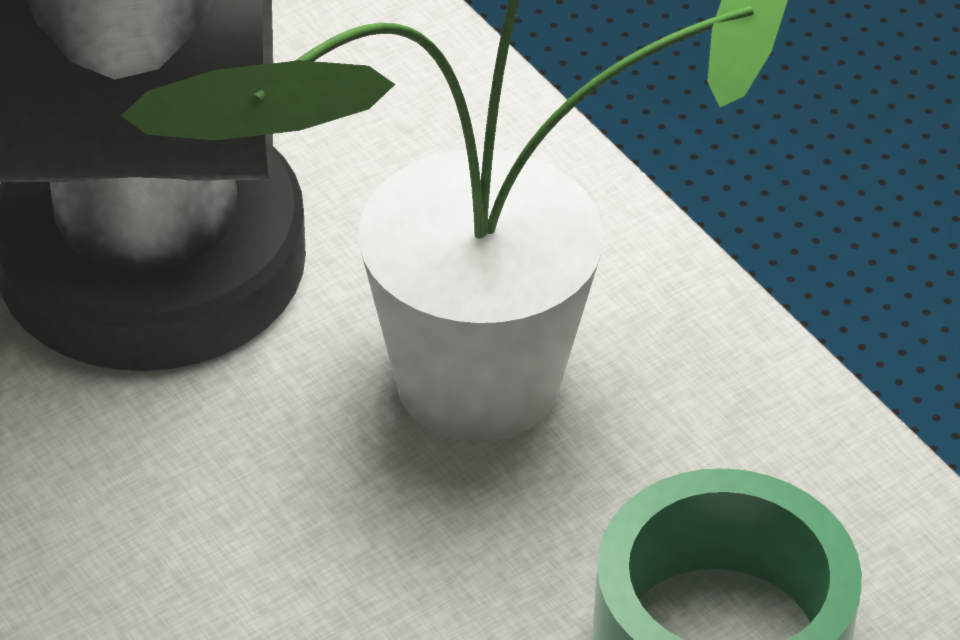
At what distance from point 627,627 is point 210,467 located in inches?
8.15

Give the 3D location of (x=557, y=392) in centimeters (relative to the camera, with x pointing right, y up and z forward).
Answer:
(3.2, -3.0, 120.4)

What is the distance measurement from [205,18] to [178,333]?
0.477 feet

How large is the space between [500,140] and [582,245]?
0.590ft

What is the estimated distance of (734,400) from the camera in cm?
121.3

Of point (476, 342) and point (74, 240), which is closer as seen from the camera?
point (476, 342)

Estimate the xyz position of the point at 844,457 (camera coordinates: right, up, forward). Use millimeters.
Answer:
(150, -57, 1192)

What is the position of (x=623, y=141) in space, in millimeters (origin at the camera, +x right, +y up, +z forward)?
(118, 147, 2379)

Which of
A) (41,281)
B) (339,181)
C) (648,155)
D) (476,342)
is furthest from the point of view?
(648,155)

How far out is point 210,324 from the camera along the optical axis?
3.951 feet

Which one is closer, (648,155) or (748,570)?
(748,570)

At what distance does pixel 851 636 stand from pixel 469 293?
0.198 m

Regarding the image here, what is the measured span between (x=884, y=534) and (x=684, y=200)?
3.880ft

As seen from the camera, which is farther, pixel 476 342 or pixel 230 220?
pixel 230 220

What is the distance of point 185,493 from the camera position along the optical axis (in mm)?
1174

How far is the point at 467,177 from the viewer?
1176 millimetres

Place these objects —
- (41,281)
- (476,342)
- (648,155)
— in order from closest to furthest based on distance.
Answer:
(476,342) → (41,281) → (648,155)

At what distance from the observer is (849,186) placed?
7.700 feet

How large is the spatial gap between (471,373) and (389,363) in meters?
0.081

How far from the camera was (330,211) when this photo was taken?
1286 millimetres

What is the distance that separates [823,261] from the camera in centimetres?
228.8

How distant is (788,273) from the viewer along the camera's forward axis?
7.476 ft

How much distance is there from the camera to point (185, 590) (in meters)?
1.140
